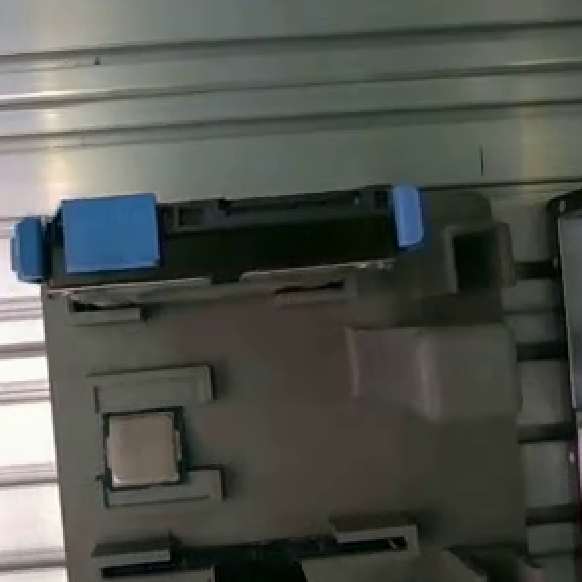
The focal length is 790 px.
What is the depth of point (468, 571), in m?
0.344
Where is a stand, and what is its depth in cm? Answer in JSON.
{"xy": [269, 385], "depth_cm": 37.0}
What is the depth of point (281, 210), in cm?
22.5
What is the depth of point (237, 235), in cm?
22.4
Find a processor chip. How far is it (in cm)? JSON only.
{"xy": [141, 448], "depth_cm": 35.8}
